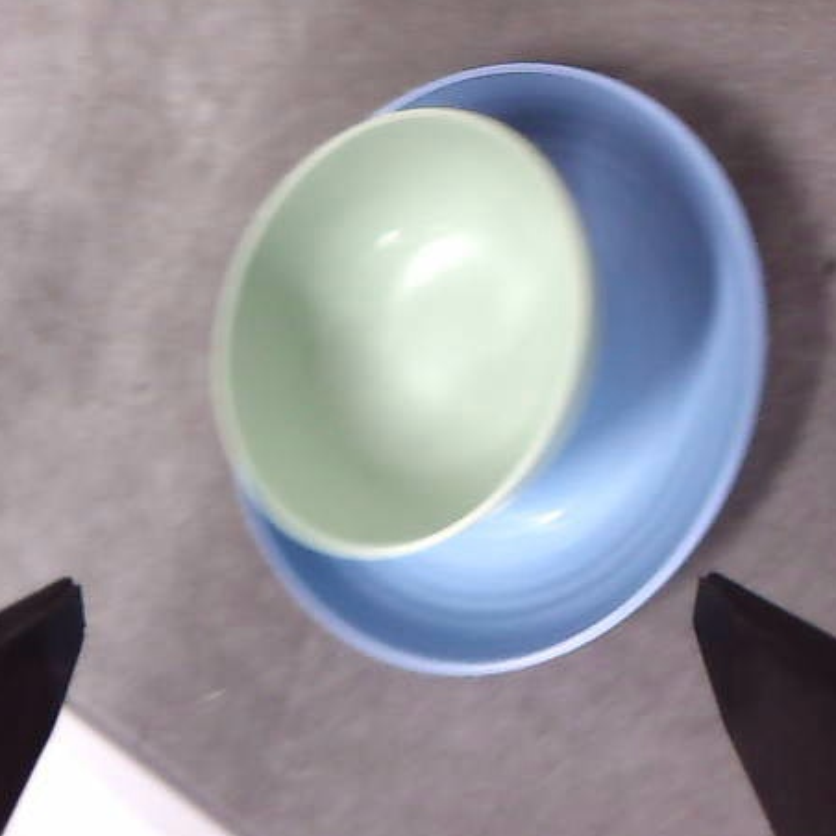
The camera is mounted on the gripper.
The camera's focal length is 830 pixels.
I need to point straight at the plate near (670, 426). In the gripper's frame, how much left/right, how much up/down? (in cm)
Right: 8.7 cm, down: 2.8 cm

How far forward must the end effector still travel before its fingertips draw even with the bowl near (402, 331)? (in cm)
19.7 cm

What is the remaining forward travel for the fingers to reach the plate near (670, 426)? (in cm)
13.4 cm

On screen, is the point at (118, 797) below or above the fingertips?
Below

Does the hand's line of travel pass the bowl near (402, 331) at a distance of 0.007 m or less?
No

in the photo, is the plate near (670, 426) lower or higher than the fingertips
Higher

